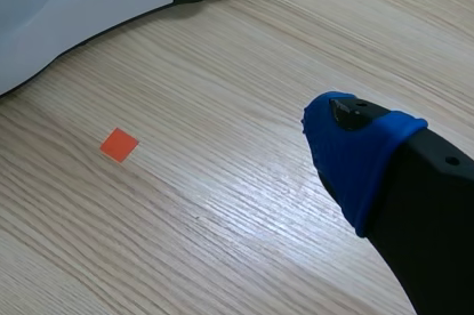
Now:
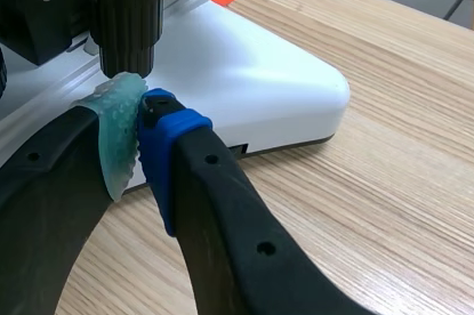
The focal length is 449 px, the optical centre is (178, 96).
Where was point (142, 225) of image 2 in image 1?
[155, 36]
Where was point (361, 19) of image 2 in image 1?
out of view
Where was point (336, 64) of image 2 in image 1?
out of view
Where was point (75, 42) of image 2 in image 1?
out of view
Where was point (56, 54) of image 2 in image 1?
out of view
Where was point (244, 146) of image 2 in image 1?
out of view
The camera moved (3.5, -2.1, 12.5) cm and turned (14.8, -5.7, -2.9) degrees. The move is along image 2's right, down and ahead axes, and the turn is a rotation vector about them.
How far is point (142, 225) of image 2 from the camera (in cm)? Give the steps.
Same point in image 1: (155, 36)
Lens distortion: small
Corrected for the turn = (155, 36) rotated by (-14.8, 5.7, 2.9) degrees = (200, 153)
Shift in y = 153 - 225 = -72 px
Pixels from centre = 153 - 96 = 57 px
Depth = (focal length · move down - pixels from centre · move ahead) / shift = (449 · (-2.1) - 57 · 12.5) / (-72) = (-942.9 - 712.5) / (-72) = -1655.4 / (-72) = 23.0 cm
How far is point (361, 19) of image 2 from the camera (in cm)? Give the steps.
Same point in image 1: out of view, so can't triangulate
Estimated depth ≈ 36.1 cm
